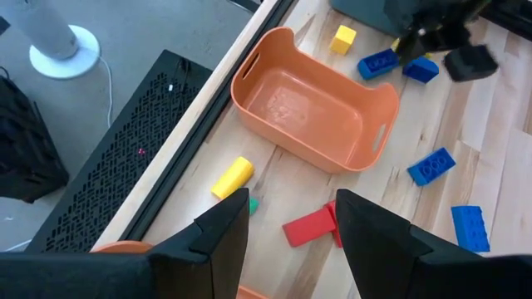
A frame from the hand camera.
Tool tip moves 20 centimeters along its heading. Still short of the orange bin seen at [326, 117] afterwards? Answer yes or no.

yes

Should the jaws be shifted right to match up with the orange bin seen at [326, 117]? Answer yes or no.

yes

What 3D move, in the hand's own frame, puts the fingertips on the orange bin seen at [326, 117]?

right 7.9 centimeters, then down 3.8 centimeters, then forward 32.0 centimeters

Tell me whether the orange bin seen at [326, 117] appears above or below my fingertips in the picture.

above

